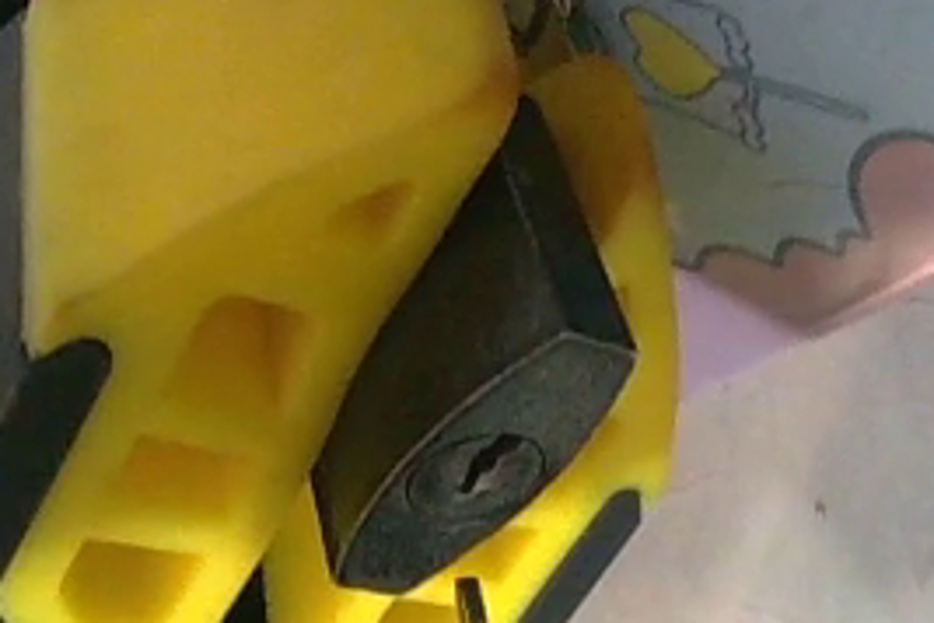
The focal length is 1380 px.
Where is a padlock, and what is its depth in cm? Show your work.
Position in the image: (480, 404)
Endpoints: (392, 316), (589, 437)
Apparent span = sqrt((589 - 392)**2 + (437 - 316)**2) = 231 px
True span ~ 1.8 cm
Depth = focal length * true span / apparent span = 1380 * 1.8 / 231 = 10.8 cm
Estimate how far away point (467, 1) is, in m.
0.101
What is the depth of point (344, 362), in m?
0.106
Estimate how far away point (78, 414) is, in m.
0.096
